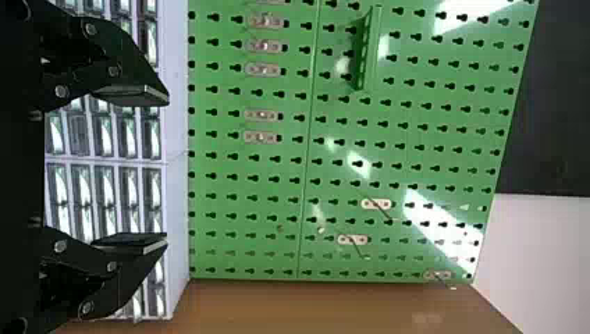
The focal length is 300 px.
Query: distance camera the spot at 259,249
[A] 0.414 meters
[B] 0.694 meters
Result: B
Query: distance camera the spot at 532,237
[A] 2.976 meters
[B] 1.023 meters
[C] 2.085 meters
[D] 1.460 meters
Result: B
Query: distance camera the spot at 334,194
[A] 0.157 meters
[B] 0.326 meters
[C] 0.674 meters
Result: C
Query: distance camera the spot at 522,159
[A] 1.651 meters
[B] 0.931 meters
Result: B
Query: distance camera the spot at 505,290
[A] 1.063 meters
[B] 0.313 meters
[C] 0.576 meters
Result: A
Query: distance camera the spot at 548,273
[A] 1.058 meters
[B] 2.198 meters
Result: A
